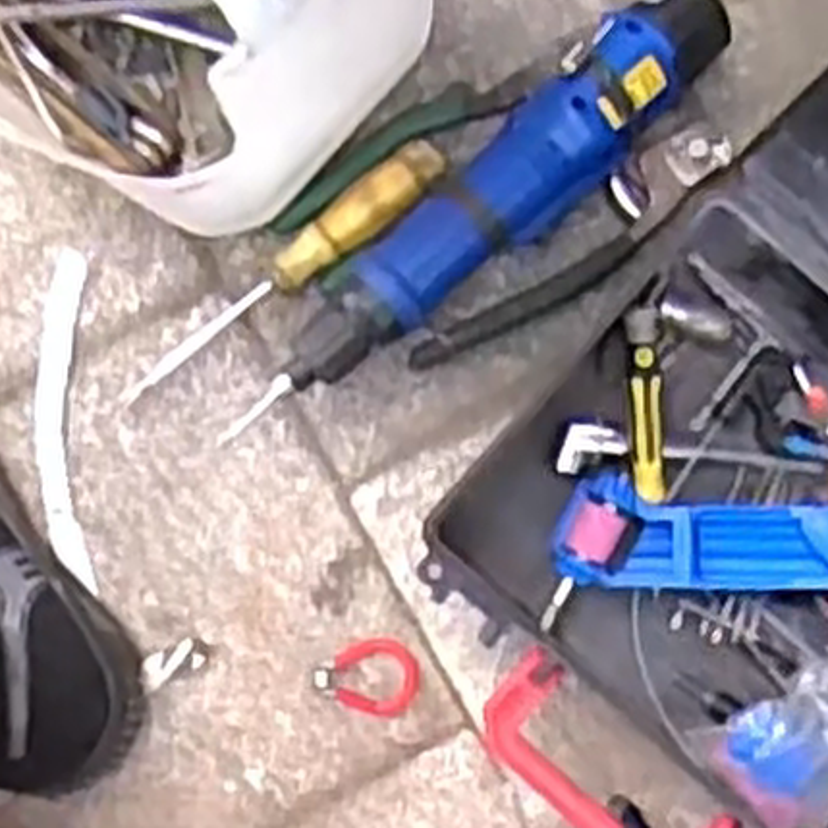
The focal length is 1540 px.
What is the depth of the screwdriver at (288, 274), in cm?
76.0
